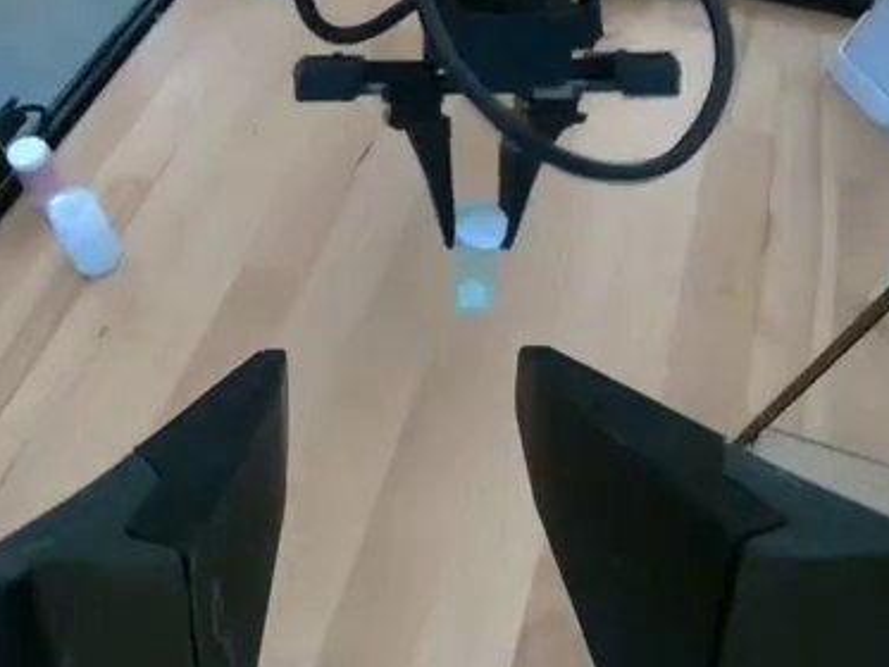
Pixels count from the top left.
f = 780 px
Does dragging the bottle seen at [89, 239] rightward take it away from the middle of the image?
Answer: No
To separate the round cap seen at [480, 217] from the bottle seen at [89, 239] by inserting the gripper between them, on which side of the bottle seen at [89, 239] does it enter in the image, left or right?
Answer: Right
Would shifting the gripper to the right, as the camera sees it, shrink its sideways misalignment with the round cap seen at [480, 217]?
Answer: Yes
